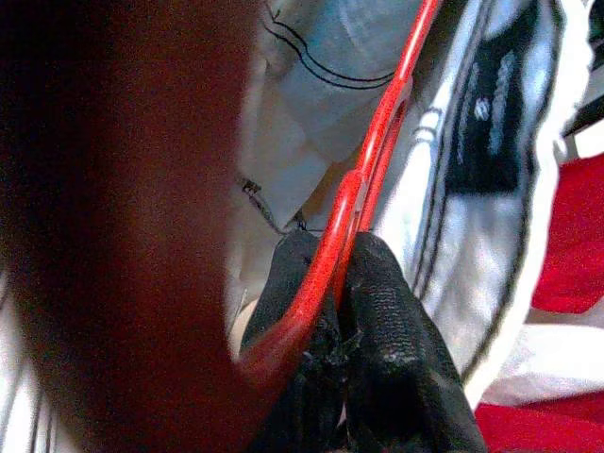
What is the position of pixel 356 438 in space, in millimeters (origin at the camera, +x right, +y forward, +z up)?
(9, 61, -34)

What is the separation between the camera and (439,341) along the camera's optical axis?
0.06 meters

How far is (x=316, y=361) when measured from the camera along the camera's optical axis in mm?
61

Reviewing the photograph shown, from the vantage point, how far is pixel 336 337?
0.212ft

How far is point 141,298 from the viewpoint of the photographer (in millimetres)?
105

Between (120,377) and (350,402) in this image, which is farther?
(120,377)

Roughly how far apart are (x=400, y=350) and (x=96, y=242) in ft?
0.27

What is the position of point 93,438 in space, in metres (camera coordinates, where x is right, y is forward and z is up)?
(-0.059, 0.109, -0.062)

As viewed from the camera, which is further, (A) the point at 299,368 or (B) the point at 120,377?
(B) the point at 120,377

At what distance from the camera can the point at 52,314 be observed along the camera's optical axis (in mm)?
109

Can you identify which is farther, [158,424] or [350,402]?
[158,424]

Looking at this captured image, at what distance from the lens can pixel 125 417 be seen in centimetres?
10.0

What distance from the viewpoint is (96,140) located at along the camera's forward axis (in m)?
0.10

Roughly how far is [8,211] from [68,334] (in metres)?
0.04

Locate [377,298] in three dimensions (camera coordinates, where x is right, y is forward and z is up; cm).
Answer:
(1.3, 6.6, -1.3)

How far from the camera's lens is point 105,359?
0.10 meters

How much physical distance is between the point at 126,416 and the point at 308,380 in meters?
0.07

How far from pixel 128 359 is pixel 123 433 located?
0.02 m

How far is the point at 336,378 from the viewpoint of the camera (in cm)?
6.1

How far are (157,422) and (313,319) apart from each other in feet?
0.20
